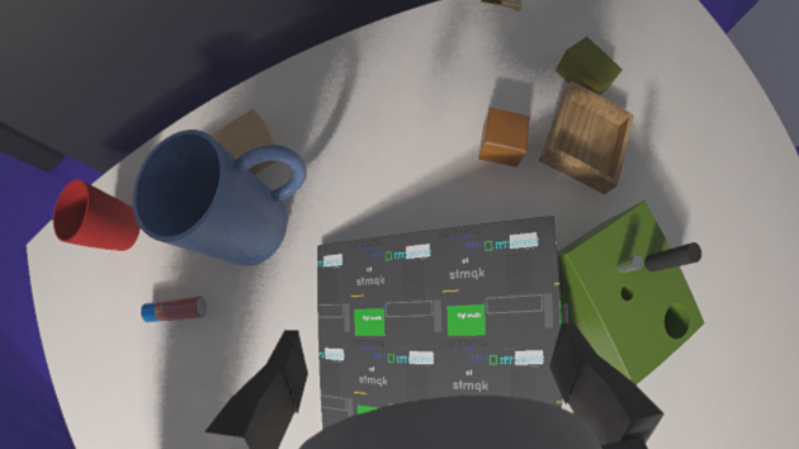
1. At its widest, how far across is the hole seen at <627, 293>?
approximately 10mm
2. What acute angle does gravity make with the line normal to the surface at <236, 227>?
approximately 90 deg
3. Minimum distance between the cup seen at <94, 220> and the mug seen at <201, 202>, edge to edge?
approximately 88mm
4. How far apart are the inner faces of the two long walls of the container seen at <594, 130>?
approximately 58mm
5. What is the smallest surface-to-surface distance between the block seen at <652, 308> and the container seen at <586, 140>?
approximately 26mm
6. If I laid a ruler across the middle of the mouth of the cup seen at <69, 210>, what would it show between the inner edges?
approximately 52mm
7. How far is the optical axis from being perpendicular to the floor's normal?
approximately 76 deg
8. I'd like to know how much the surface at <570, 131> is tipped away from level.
approximately 0 deg
